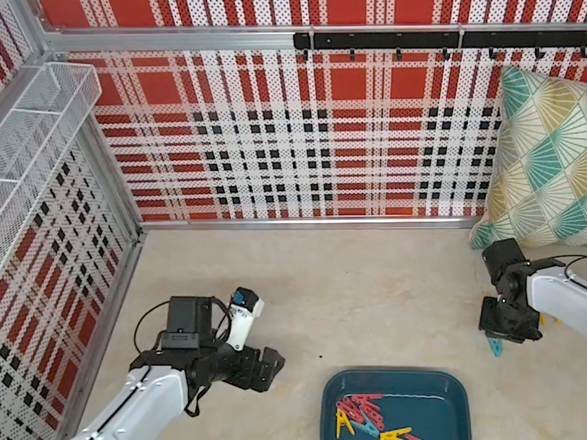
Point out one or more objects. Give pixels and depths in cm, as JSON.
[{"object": "pink clothespin in tray", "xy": [359, 407], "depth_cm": 93.6}, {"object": "patterned green yellow pillow", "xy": [583, 168], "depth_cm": 96.4}]
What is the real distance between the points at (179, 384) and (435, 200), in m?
0.83
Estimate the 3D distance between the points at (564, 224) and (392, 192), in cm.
39.8
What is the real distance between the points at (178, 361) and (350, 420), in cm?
37.4
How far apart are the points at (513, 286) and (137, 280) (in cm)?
79.9
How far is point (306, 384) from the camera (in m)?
0.98
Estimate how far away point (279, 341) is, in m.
1.04
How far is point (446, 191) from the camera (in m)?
1.25
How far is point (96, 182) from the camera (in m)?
1.13
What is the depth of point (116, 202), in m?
1.19
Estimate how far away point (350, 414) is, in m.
0.93
